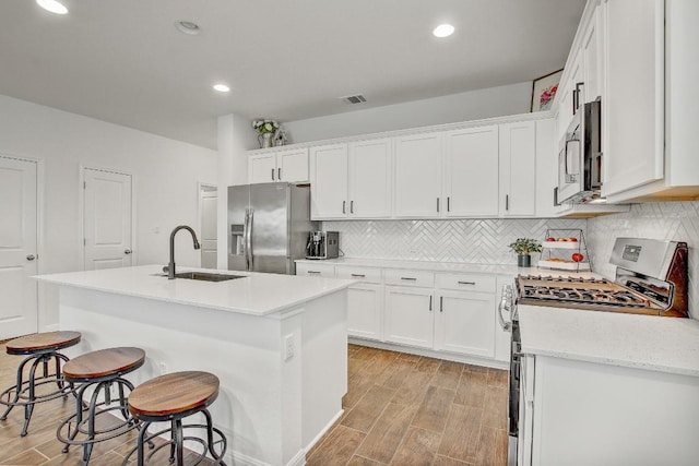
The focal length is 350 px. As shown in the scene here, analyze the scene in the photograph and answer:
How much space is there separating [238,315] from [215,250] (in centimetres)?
521

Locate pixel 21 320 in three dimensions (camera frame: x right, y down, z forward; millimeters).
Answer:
(-3761, 1001, 3969)

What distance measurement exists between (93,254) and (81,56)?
8.89 ft

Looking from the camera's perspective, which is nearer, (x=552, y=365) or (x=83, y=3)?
(x=552, y=365)

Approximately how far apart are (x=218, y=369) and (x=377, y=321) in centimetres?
196

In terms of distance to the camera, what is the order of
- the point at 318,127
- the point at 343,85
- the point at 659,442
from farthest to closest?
the point at 318,127 → the point at 343,85 → the point at 659,442

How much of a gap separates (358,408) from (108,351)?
5.20ft

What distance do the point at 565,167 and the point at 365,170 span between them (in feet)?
7.20

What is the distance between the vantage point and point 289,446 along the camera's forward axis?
172 cm

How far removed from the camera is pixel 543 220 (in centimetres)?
337

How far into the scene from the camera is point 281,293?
1.90m

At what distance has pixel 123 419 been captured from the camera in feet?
7.34

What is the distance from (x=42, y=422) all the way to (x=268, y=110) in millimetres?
3576

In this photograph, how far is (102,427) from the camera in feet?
7.14

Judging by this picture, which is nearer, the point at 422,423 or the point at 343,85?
the point at 422,423

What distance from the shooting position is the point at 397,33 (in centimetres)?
262

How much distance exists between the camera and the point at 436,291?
128 inches

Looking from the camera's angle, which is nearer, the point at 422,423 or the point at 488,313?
the point at 422,423

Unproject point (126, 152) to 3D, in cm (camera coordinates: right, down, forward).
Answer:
(-325, -117, 504)

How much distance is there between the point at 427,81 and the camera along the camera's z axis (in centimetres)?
346

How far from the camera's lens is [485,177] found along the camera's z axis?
3336 mm

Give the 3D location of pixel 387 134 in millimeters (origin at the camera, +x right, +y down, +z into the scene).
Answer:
(408, -1065, 3754)

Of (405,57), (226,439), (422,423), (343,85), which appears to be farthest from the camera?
(343,85)
